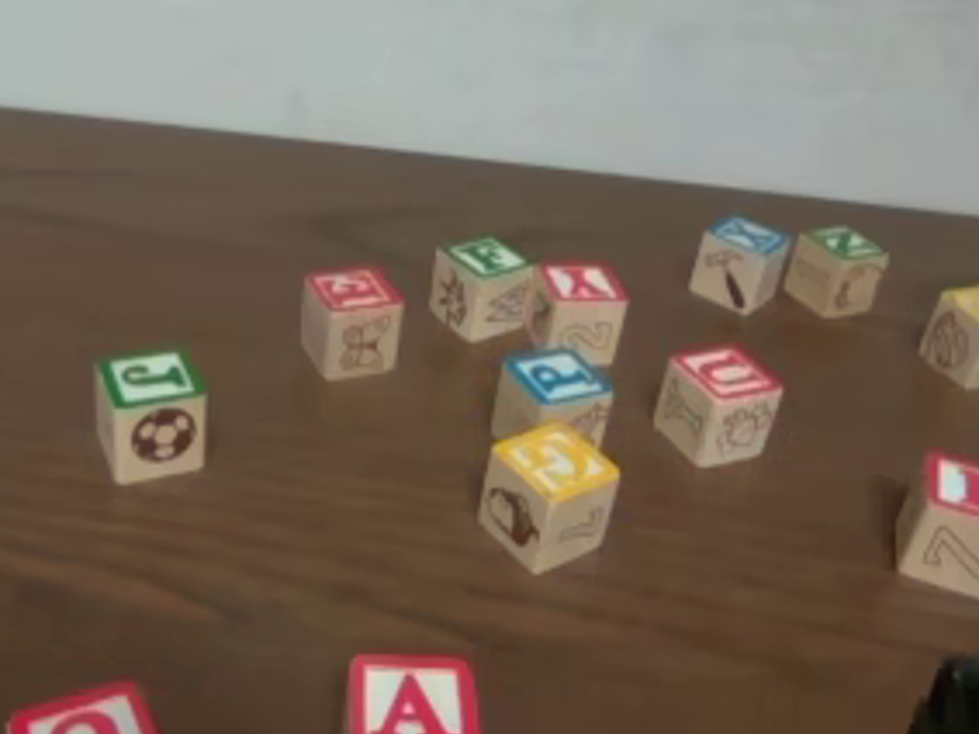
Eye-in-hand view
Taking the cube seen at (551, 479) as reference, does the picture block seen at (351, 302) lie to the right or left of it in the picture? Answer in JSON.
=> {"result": "left"}
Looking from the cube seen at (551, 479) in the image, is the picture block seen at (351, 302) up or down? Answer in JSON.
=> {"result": "up"}
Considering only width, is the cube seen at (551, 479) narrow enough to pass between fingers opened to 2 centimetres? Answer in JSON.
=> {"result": false}
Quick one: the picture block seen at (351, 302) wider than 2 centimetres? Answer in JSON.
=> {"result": true}
